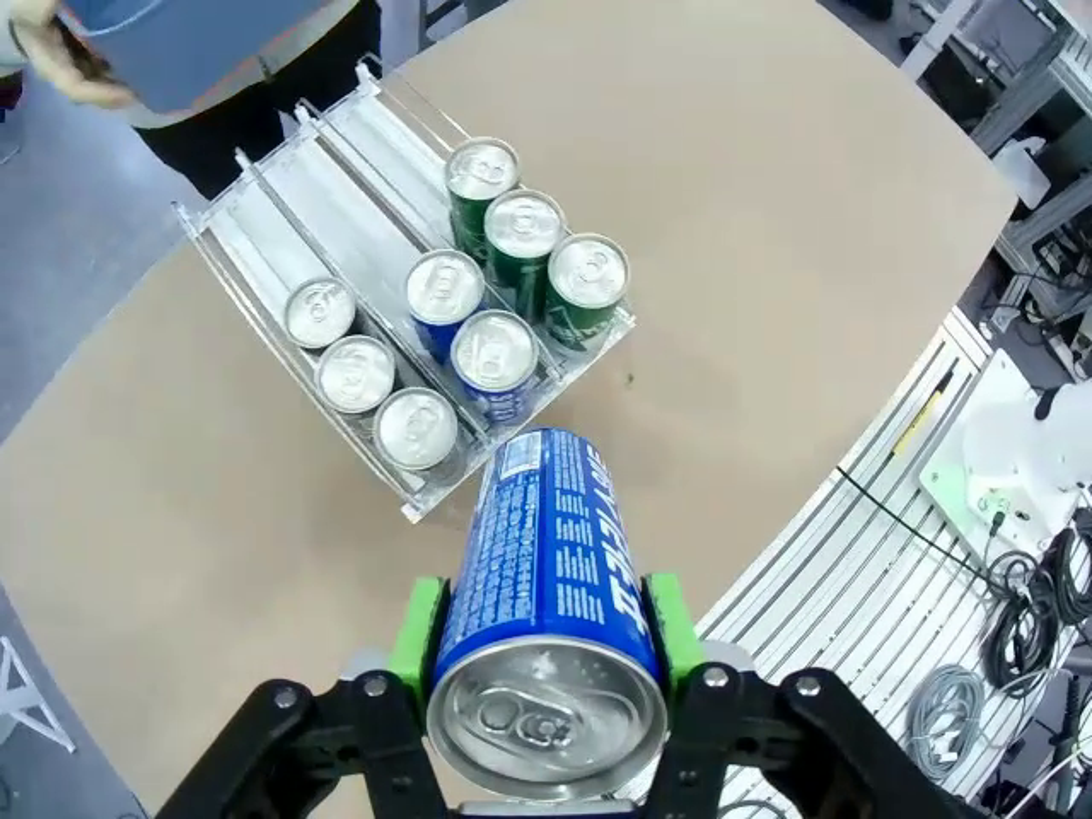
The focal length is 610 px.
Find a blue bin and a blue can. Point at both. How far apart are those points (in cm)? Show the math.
Blue bin: at (173, 50), depth ≈ 26.6 cm
Blue can: at (446, 282), depth ≈ 37.6 cm
Difference in the image plane ≈ 20.3 cm
Depth difference = 37.6 - 26.6 = 11.0 cm
Straight-line distance = √(difference in the image plane² + depth difference²) = √(20.3² + 11.0²) = 23.1 cm
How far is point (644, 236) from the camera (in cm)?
54.4
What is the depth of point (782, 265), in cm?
54.7
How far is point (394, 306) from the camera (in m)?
0.515
